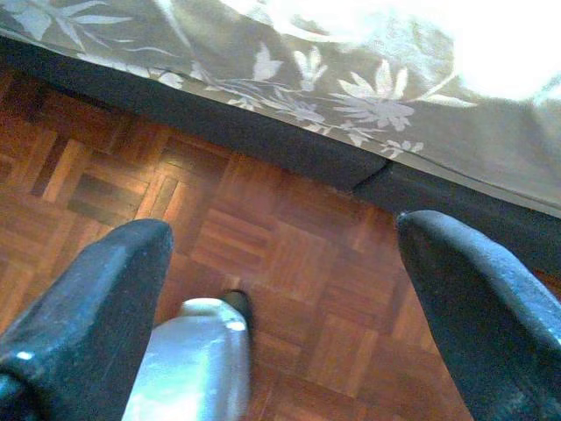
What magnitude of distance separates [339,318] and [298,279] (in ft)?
0.349

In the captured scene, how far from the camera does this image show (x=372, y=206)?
68.2cm

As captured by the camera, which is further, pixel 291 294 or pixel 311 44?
pixel 291 294

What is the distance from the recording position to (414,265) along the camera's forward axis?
95 millimetres

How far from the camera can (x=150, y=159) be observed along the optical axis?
2.241 feet

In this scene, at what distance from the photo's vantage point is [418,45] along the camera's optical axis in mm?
278

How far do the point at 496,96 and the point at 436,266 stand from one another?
0.272 m

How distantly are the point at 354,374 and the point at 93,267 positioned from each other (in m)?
0.678

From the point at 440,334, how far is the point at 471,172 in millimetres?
377

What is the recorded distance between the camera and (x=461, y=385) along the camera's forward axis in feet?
0.245

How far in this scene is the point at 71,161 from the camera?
0.677 m

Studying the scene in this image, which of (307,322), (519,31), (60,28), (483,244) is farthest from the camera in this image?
(307,322)

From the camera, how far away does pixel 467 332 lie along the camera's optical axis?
7.2cm

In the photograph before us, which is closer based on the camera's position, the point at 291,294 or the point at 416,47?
the point at 416,47

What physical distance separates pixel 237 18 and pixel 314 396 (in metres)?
0.617

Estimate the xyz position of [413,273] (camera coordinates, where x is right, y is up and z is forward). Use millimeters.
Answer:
(38, -17, 95)

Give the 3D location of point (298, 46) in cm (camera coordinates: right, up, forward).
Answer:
(2.2, 14.2, 30.3)

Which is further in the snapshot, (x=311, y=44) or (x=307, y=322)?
(x=307, y=322)

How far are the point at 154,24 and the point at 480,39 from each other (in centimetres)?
29.5

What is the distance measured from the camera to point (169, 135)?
69.0 centimetres

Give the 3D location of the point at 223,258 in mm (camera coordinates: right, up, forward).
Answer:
(-95, -90, 665)

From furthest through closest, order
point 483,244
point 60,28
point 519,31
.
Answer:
1. point 60,28
2. point 519,31
3. point 483,244

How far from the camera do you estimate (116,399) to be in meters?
0.070
